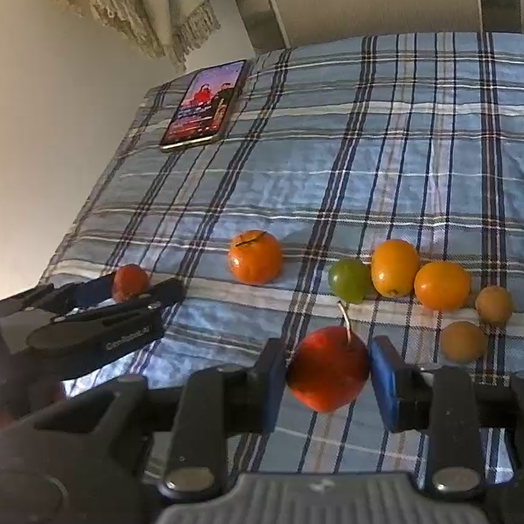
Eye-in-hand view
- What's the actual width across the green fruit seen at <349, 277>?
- 0.028 meters
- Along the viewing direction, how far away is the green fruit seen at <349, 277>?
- 0.289 meters
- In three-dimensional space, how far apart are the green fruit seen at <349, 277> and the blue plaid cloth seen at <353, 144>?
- 0.158 meters
